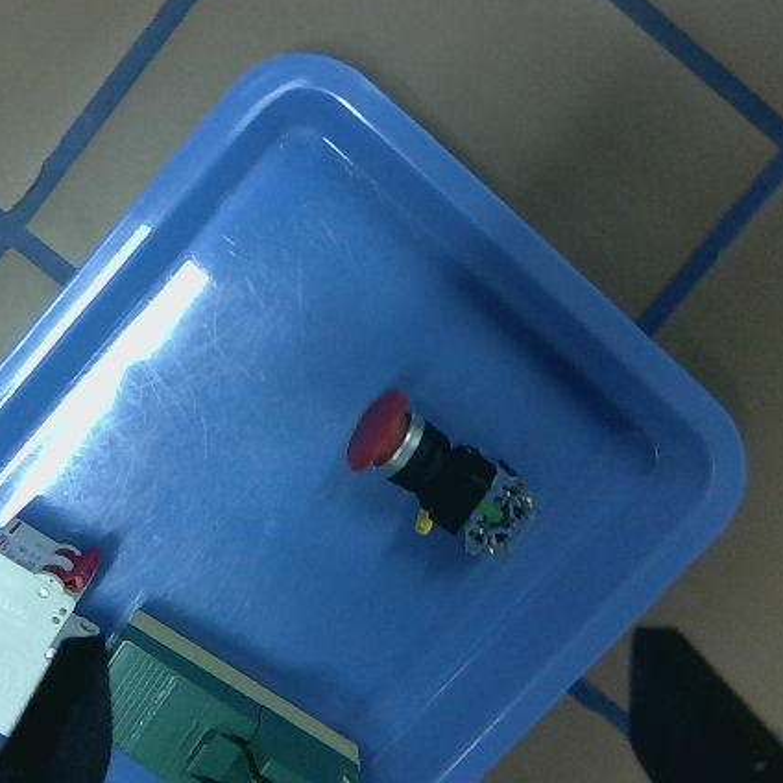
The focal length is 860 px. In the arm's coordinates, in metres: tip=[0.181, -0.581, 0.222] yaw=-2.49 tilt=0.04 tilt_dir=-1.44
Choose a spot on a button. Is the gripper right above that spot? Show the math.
Button: at (438, 471)
Going straight down, the gripper lands at: (320, 433)
Error right in the picture: about 0.047 m
Error up in the picture: about -0.012 m
Picture right, in the arm's axes = (cos(yaw), sin(yaw)) = (cos(-2.49), sin(-2.49)) = (-0.795, -0.606)
Picture up, in the arm's axes = (-sin(yaw), cos(yaw)) = (0.606, -0.795)
Move = error right * picture right + error up * picture up = 0.047 * (-0.795, -0.606) + (-0.012) * (0.606, -0.795) = (-0.045, -0.019) m
Goal = tip + move = (0.181, -0.581) + (-0.045, -0.019) = (0.136, -0.600) m
Distance to move = sqrt((-0.045)^2 + (-0.019)^2) = 0.049 m
Lined up (within 0.02 m)? 0.049 >= 0.02, so no
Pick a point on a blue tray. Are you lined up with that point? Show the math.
Blue tray: at (253, 135)
Going straight down, the gripper lands at: (320, 433)
Error right in the picture: about -0.025 m
Error up in the picture: about 0.125 m
Picture right, in the arm's axes = (cos(yaw), sin(yaw)) = (cos(-2.49), sin(-2.49)) = (-0.795, -0.606)
Picture up, in the arm's axes = (-sin(yaw), cos(yaw)) = (0.606, -0.795)
Move = error right * picture right + error up * picture up = -0.025 * (-0.795, -0.606) + 0.125 * (0.606, -0.795) = (0.096, -0.084) m
Goal = tip + move = (0.181, -0.581) + (0.096, -0.084) = (0.277, -0.665) m
Distance to move = sqrt(0.096^2 + (-0.084)^2) = 0.128 m
Lined up (within 0.02 m)? 0.128 >= 0.02, so no
